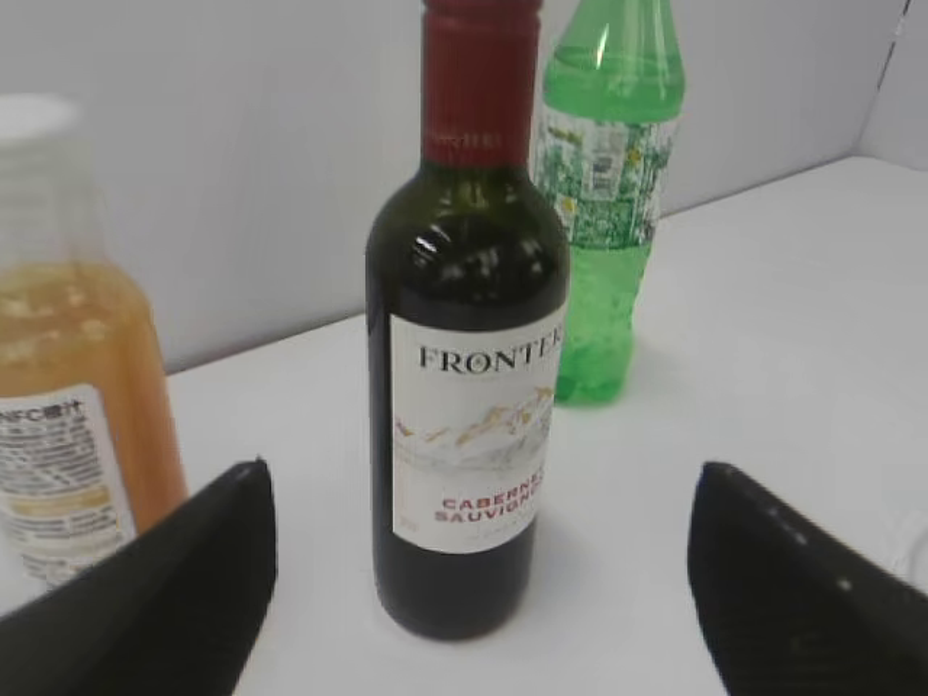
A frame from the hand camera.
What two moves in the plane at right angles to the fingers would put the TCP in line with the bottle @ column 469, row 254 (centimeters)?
0.2 cm to the left and 2.8 cm up
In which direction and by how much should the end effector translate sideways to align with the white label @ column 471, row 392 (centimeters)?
0.1 cm to the left
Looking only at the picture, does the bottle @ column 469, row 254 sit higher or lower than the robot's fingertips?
higher
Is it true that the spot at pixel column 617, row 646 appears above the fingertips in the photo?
no
